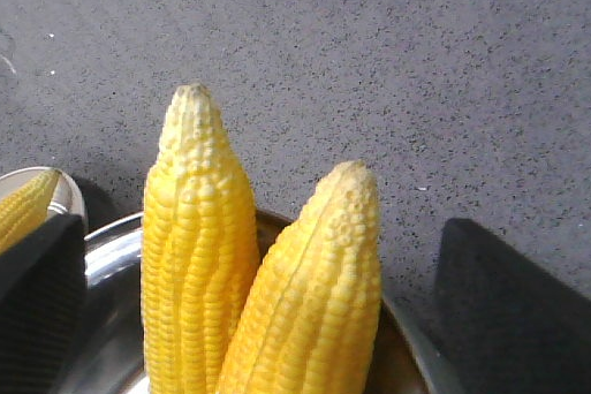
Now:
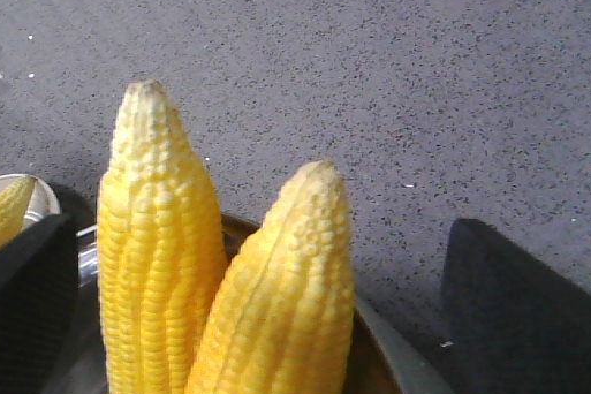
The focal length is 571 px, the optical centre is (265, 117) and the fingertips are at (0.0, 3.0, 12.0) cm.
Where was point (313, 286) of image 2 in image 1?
[346, 273]
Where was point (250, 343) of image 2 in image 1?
[288, 324]
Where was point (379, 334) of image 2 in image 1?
[402, 320]
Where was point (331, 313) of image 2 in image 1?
[362, 299]
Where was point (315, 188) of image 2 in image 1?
[349, 185]
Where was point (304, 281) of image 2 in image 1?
[338, 269]
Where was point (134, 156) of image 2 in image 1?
[181, 151]
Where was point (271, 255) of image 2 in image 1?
[308, 244]
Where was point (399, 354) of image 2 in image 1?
[419, 340]
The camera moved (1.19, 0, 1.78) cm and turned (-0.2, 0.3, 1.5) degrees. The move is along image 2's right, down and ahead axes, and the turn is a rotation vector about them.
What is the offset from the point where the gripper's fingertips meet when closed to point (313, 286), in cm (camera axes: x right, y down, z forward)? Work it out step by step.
In image 1: (346, 273)
Lens distortion: small
Corrected for the turn = (346, 273) rotated by (0.2, -0.3, -1.5) degrees = (347, 269)
Parallax in x = 347 − 313 = 34 px
Pixels from centre = 347 − 265 = 82 px
Depth = (focal length × move right − pixels from centre × move ahead) ÷ parallax = (571 × 1.19 − 82 × 1.78) ÷ 34 = (679.49 − 145.96) ÷ 34 = 533.53 ÷ 34 = 15.7 cm
Right of the camera = (x − centre x) × depth ÷ focal length = (313 − 265) × 15.7 ÷ 571 = 1.3 cm
Down from the camera = (y − centre y) × depth ÷ focal length = (286 − 117) × 15.7 ÷ 571 = 4.6 cm
From the fingertips = (right, down, depth) − fingertips = (1.3, 4.6, 15.7) − (0.0, 3.0, 12.0) = (1.3, 1.6, 3.7) cm
Would closing now pinch that exact spot? no
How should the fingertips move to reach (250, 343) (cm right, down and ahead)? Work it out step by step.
In image 1: (288, 324)
Lens distortion: small
Corrected for the turn = (288, 324) rotated by (0.2, -0.3, -1.5) degrees = (290, 321)
Parallax in x = 290 − 250 = 40 px
Pixels from centre = 290 − 265 = 25 px
Depth = (focal length × move right − pixels from centre × move ahead) ÷ parallax = (571 × 1.19 − 25 × 1.78) ÷ 40 = (679.49 − 44.5) ÷ 40 = 634.99 ÷ 40 = 15.9 cm
Right of the camera = (x − centre x) × depth ÷ focal length = (250 − 265) × 15.9 ÷ 571 = -0.4 cm
Down from the camera = (y − centre y) × depth ÷ focal length = (343 − 117) × 15.9 ÷ 571 = 6.3 cm
From the fingertips = (right, down, depth) − fingertips = (-0.4, 6.3, 15.9) − (0.0, 3.0, 12.0) = (-0.4, 3.3, 3.9) cm
Would closing now pinch that exact spot? no
